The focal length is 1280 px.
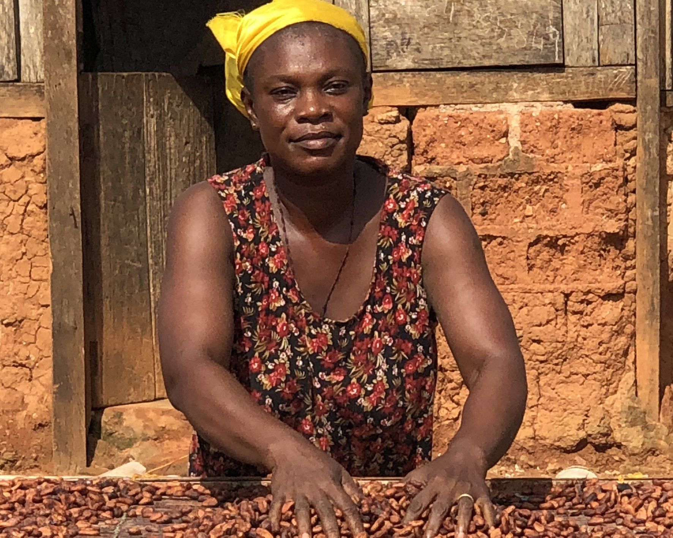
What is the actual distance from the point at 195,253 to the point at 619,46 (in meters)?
3.11

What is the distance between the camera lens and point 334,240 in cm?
355

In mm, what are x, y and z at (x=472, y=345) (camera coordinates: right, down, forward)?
(349, 197, 3293)

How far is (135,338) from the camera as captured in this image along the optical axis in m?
6.45

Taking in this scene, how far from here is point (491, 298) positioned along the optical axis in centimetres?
335

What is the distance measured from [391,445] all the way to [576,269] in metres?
2.55

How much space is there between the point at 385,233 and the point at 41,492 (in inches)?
44.5

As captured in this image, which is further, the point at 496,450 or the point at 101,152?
the point at 101,152

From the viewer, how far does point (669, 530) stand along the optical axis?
2.84m

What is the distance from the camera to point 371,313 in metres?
3.45

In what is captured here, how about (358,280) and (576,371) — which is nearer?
(358,280)

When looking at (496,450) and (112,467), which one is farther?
(112,467)

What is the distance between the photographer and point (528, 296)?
19.0 feet

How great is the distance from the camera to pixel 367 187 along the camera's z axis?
11.8 feet

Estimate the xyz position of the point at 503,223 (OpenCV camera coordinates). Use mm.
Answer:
(749, -203, 5762)

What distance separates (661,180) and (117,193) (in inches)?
102

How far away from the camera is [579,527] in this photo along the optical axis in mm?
2857

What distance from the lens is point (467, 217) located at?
11.5 ft

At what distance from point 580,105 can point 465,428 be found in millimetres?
3082

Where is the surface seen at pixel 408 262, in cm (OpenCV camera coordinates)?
(20, -2, 347)

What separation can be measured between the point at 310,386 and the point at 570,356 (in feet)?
8.93
